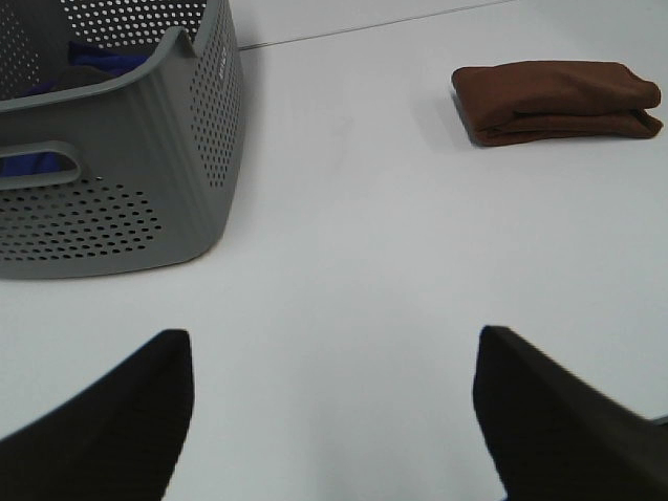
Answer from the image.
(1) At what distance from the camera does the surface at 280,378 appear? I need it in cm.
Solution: About 38.9 cm from the camera.
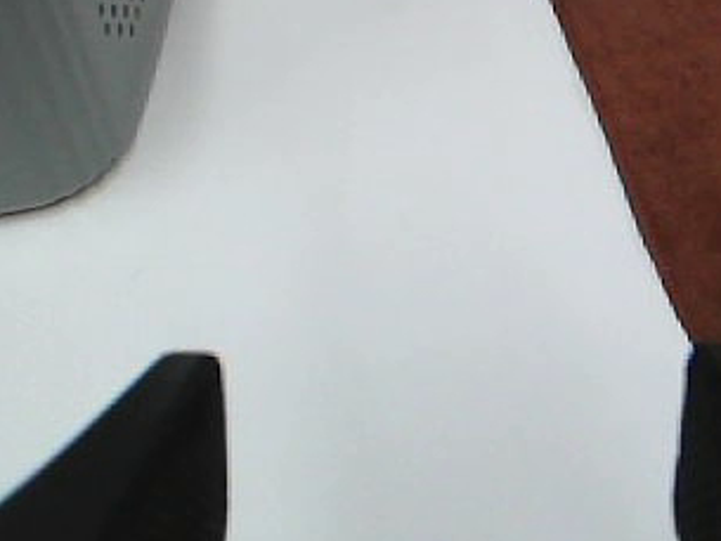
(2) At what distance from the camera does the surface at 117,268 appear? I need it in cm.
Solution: About 44.8 cm from the camera.
